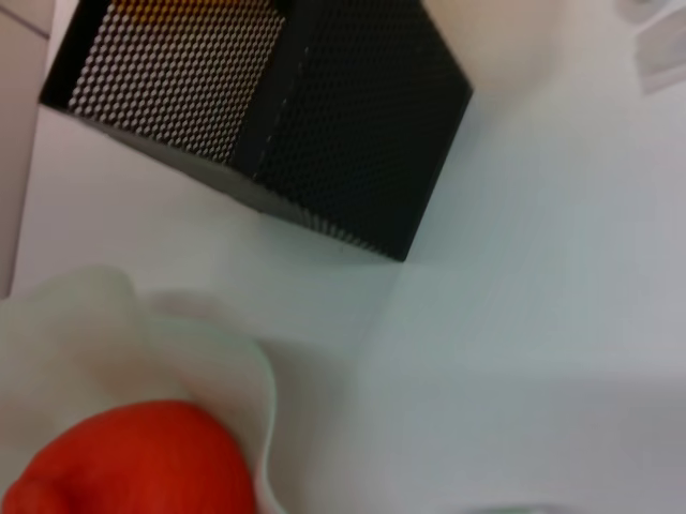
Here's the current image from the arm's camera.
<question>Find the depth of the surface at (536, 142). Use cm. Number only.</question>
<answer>22.8</answer>
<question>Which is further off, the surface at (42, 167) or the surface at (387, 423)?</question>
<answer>surface at (42, 167)</answer>
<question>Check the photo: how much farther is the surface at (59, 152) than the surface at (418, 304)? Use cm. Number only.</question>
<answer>10.4</answer>
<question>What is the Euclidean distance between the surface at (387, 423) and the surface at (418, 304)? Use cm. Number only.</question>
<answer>4.3</answer>
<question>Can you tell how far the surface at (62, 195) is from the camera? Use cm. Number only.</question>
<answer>32.9</answer>
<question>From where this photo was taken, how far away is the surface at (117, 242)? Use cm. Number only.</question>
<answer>30.6</answer>
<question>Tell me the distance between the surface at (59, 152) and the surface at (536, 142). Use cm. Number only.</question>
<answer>23.8</answer>
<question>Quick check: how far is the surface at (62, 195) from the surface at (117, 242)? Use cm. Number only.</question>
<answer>4.8</answer>
